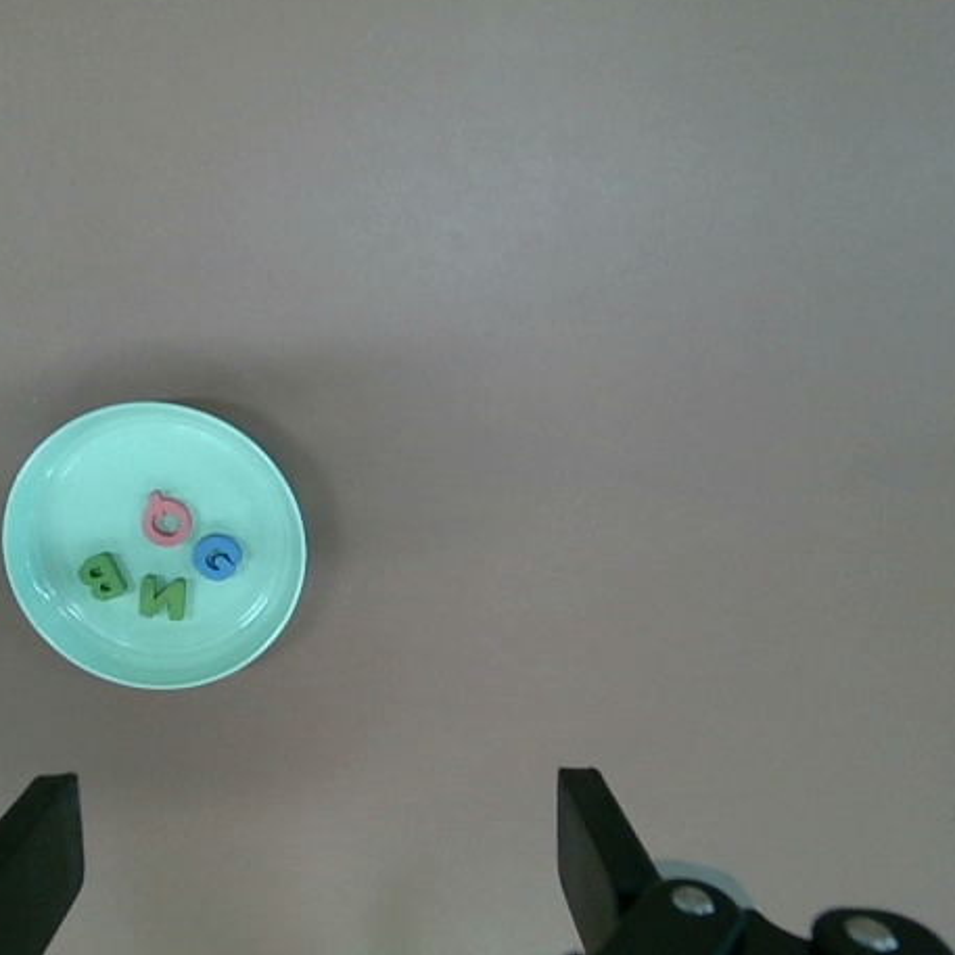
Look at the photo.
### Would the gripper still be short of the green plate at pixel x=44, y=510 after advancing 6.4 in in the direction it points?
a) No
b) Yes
b

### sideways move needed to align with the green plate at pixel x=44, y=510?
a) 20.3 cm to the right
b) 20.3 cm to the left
b

